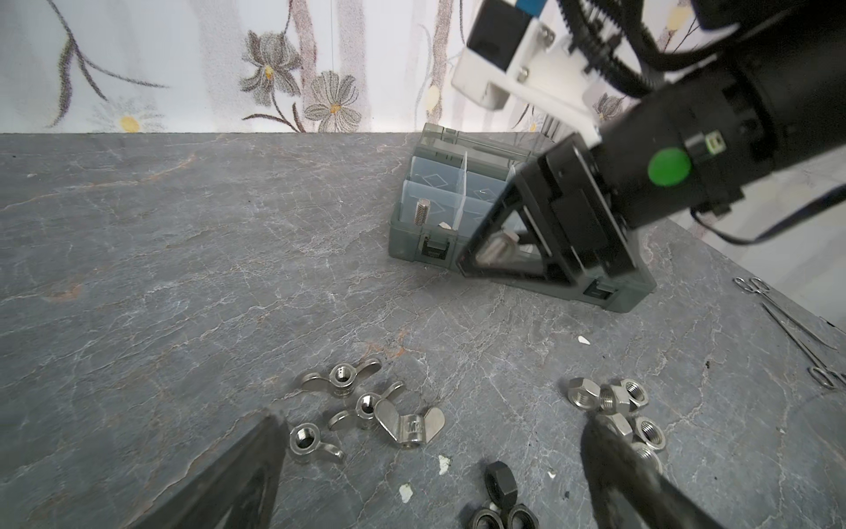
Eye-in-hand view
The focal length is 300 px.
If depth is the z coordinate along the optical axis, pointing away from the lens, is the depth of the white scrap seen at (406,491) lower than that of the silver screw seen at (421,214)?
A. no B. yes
B. yes
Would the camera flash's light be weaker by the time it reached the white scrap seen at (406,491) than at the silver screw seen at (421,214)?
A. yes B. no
B. no
